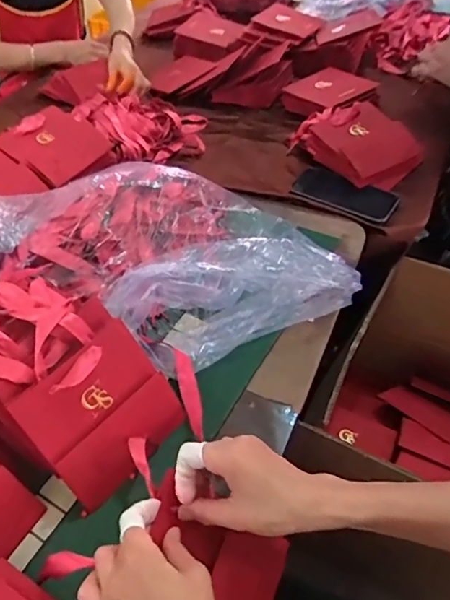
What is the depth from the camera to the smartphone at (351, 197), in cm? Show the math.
Edge pixels: (296, 178), (393, 213)
Actual span parallel to the image plane ≈ 16.8 cm
Apparent span = sqrt((393 - 296)^2 + (213 - 178)^2) = 103 px
Focal length ≈ 490 px
Depth = focal length * actual span / apparent span = 490 * 16.8 / 103 = 79.9 cm
